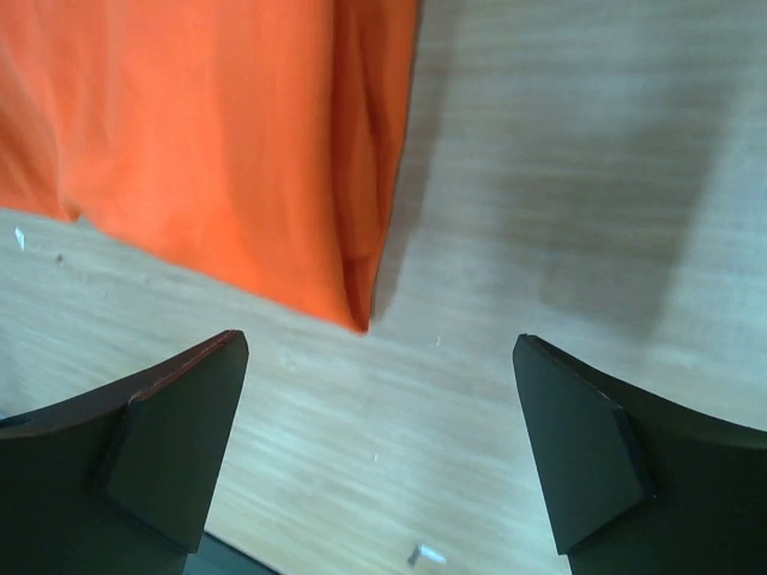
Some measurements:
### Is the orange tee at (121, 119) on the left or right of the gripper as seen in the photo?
Confirmed: left.

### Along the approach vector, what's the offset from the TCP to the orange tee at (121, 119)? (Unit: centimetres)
Around 9.2 cm forward.

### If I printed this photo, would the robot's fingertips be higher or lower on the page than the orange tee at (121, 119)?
The robot's fingertips are lower in the photo.

